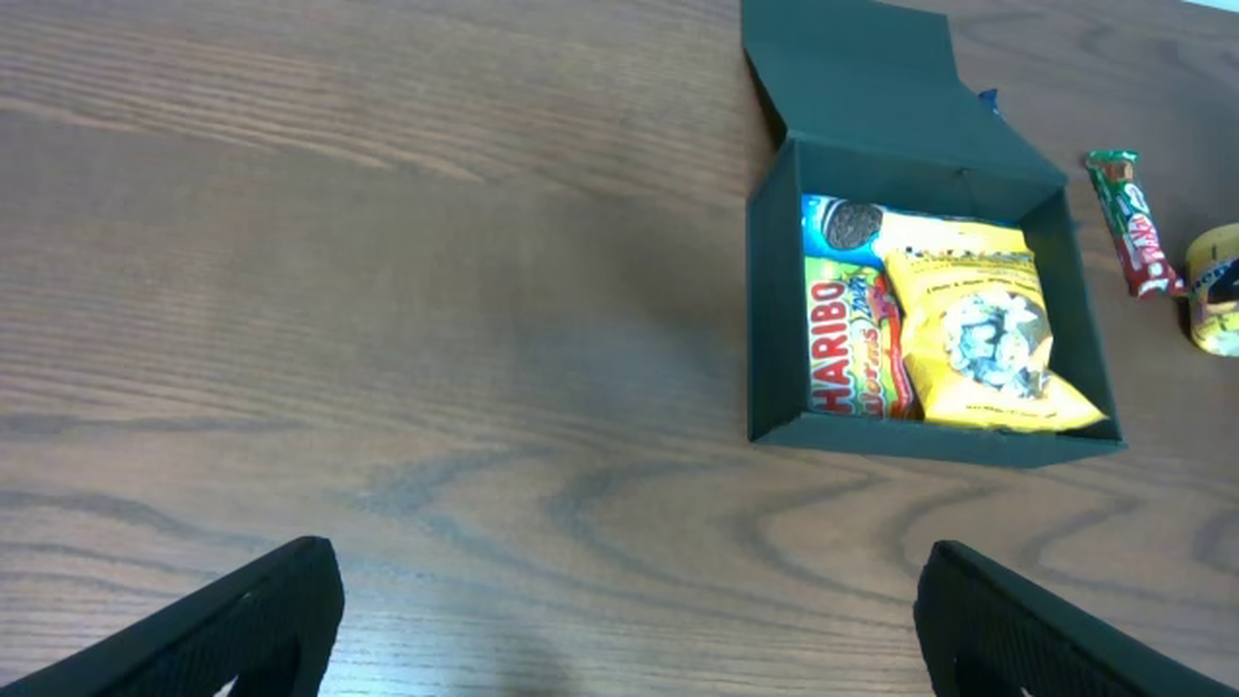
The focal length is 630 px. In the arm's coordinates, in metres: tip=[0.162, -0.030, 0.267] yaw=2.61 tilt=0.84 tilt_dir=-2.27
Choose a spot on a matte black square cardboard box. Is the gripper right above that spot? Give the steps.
Matte black square cardboard box: pixel (897, 142)
Spot straight below the gripper: (531, 585)
Offset right in the image ~ 0.225 m
Offset up in the image ~ 0.280 m
Image right, in the arm's axes = (cos(yaw), sin(yaw)) = (cos(2.61), sin(2.61)) = (-0.862, 0.507)
Image up, in the arm's axes = (-sin(yaw), cos(yaw)) = (-0.507, -0.862)
Move = offset right * image right + offset up * image up = 0.225 * (-0.862, 0.507) + 0.280 * (-0.507, -0.862) = (-0.336, -0.127) m
Target = tip + move = (0.162, -0.030) + (-0.336, -0.127) = (-0.174, -0.157) m
Distance to move = sqrt((-0.336)**2 + (-0.127)**2) = 0.359 m
Lined up (within 0.02 m)? 0.359 >= 0.02, so no
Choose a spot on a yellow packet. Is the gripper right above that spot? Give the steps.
Yellow packet: pixel (978, 339)
Spot straight below the gripper: (531, 585)
Offset right in the image ~ 0.263 m
Offset up in the image ~ 0.143 m
Image right, in the arm's axes = (cos(yaw), sin(yaw)) = (cos(2.61), sin(2.61)) = (-0.862, 0.507)
Image up, in the arm's axes = (-sin(yaw), cos(yaw)) = (-0.507, -0.862)
Move = offset right * image right + offset up * image up = 0.263 * (-0.862, 0.507) + 0.143 * (-0.507, -0.862) = (-0.299, 0.010) m
Target = tip + move = (0.162, -0.030) + (-0.299, 0.010) = (-0.137, -0.020) m
Distance to move = sqrt((-0.299)**2 + 0.010**2) = 0.299 m
Lined up (within 0.02 m)? 0.299 >= 0.02, so no
